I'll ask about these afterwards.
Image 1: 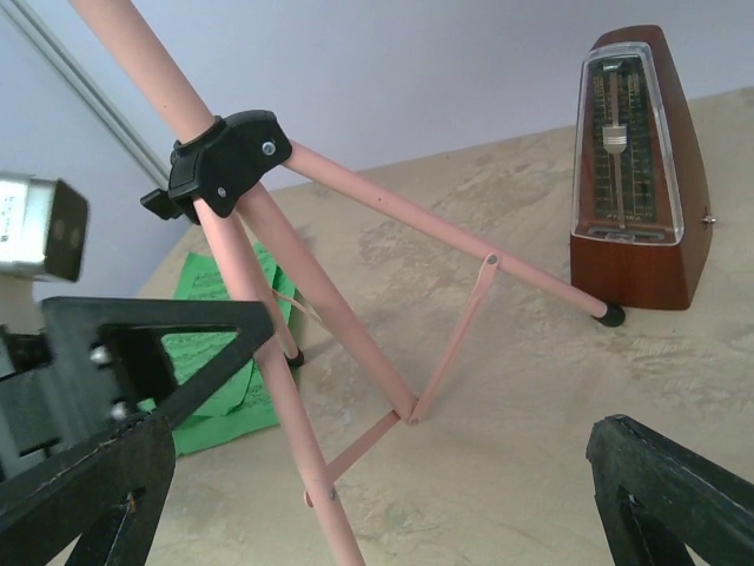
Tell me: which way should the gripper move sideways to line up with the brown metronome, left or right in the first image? right
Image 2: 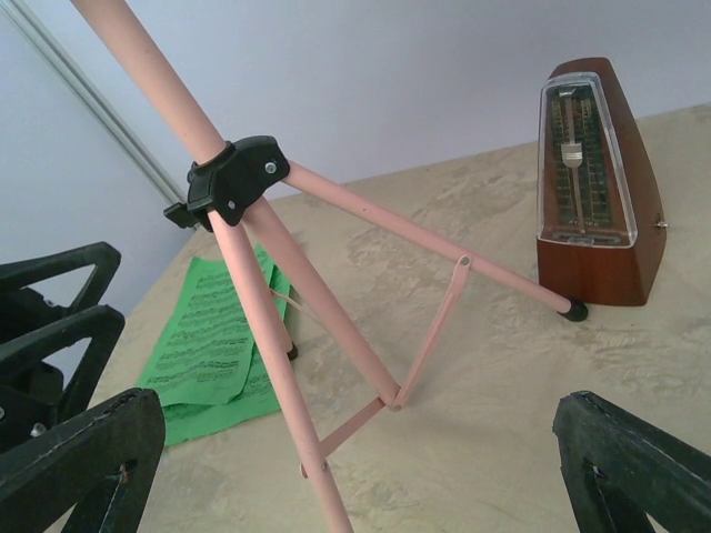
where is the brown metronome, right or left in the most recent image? right
